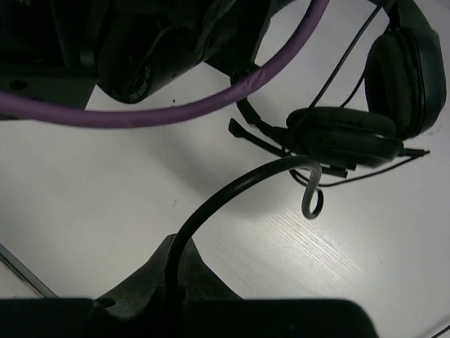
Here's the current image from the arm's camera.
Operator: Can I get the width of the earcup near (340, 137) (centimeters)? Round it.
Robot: Approximately 5cm
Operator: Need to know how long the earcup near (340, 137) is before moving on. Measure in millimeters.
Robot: Approximately 77mm
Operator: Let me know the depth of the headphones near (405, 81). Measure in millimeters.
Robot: Approximately 243mm
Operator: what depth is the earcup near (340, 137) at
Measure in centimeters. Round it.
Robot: Approximately 25cm
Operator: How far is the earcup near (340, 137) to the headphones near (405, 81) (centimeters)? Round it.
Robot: Approximately 6cm
